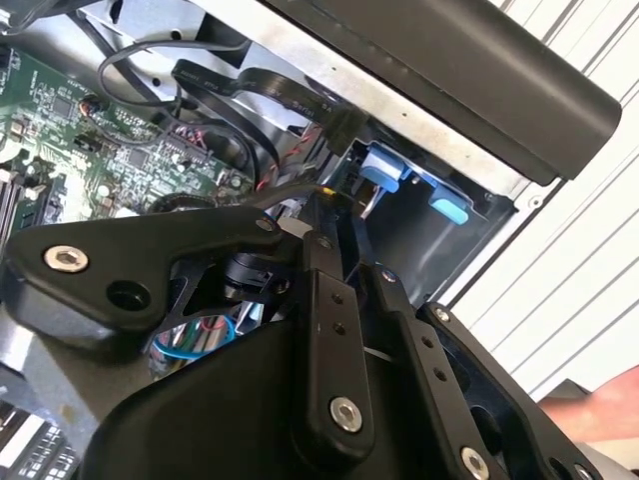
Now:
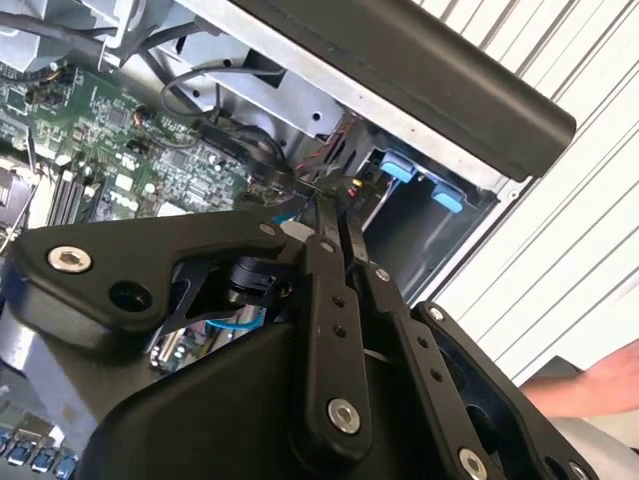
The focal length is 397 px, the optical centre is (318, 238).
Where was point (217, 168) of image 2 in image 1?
[180, 168]
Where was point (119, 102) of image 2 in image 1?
[64, 90]
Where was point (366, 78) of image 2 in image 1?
[343, 42]
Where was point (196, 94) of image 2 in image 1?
[156, 83]
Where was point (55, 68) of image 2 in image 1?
out of view
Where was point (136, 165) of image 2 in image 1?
[87, 164]
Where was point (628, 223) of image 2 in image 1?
out of view
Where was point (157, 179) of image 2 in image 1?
[112, 181]
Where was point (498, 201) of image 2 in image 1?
[515, 210]
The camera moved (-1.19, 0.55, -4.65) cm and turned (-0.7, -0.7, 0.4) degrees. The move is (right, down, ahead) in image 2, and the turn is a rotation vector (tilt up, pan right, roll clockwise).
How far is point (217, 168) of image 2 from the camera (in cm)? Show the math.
Match in image 1: (180, 168)
Lens distortion: small
Corrected for the turn = (180, 168) rotated by (0.7, 0.7, -0.4) degrees = (185, 164)
Disparity in x = 185 - 217 = -32 px
Pixels from centre = 185 - 318 = -133 px
Depth = (focal length * move right - pixels from centre * move ahead) / disparity = (397 * (-1.19) - (-133) * (-4.65)) / (-32) = (-472.43 - 618.45) / (-32) = -1090.88 / (-32) = 34.1 cm
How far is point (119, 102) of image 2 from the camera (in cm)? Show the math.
Match in image 1: (64, 90)
Lens distortion: small
Corrected for the turn = (64, 90) rotated by (0.7, 0.7, -0.4) degrees = (69, 87)
Disparity in x = 69 - 119 = -50 px
Pixels from centre = 69 - 318 = -249 px
Depth = (focal length * move right - pixels from centre * move ahead) / disparity = (397 * (-1.19) - (-249) * (-4.65)) / (-50) = (-472.43 - 1157.85) / (-50) = -1630.28 / (-50) = 32.6 cm
